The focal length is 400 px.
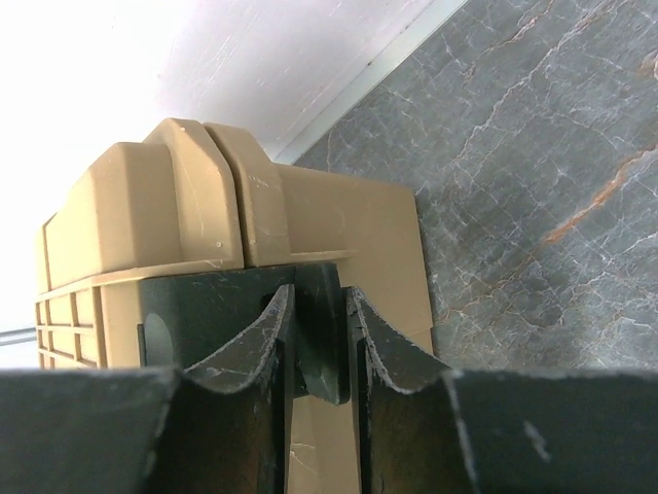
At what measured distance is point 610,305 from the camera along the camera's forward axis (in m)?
0.220

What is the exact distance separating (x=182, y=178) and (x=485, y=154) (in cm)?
19.6

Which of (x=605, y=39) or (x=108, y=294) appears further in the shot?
(x=605, y=39)

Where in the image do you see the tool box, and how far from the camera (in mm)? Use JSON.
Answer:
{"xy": [154, 217], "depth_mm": 163}

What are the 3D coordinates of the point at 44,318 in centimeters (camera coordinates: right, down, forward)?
(-17.7, 4.4, 25.0)

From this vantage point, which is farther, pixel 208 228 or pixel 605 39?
pixel 605 39

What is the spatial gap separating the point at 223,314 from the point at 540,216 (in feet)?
0.651

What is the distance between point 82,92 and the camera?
0.291 metres

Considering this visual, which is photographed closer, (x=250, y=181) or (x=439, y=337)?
(x=250, y=181)

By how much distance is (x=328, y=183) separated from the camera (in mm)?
233

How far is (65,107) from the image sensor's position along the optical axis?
29.9 centimetres

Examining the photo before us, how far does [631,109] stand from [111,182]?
25.4 centimetres

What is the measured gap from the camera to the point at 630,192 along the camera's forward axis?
0.211 metres

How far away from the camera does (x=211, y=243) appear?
6.26 inches

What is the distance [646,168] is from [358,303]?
0.185 m

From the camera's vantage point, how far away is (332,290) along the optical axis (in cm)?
14.0

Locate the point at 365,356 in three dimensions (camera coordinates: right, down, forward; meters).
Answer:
(0.008, 0.023, 0.087)

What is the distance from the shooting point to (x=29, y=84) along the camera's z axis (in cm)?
27.1
